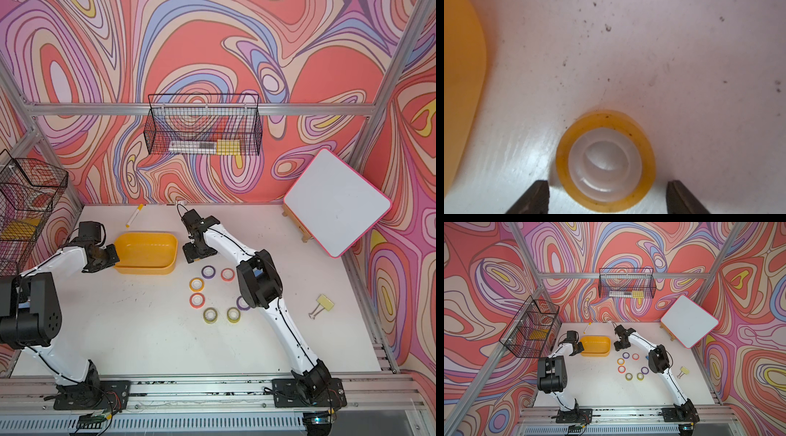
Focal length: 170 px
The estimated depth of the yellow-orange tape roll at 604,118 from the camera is 8.7 cm.
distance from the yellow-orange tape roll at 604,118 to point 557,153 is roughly 3.3 cm
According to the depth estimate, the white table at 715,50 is 8.1 cm from the camera.
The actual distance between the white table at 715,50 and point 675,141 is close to 4.8 cm.
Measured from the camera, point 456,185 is 10.7 cm away.
